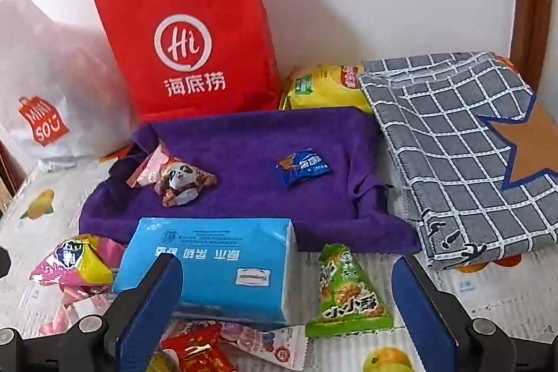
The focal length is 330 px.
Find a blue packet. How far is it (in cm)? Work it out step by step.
Pixel: (305, 164)
Edge pixels: (278, 175), (321, 158)
Span in pixels = sqrt((321 - 278)^2 + (175 - 158)^2) = 46 px
Real span: about 5.7 cm
Depth = focal length * real span / span in pixels = 330 * 5.7 / 46 = 40.9 cm
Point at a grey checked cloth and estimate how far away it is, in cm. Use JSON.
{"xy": [429, 102], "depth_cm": 42.9}
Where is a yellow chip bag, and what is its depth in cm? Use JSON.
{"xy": [323, 85], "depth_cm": 47.8}
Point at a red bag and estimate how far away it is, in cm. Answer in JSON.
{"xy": [184, 23], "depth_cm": 38.4}
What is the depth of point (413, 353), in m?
0.227
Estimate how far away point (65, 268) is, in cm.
27.0
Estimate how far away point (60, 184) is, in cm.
46.4
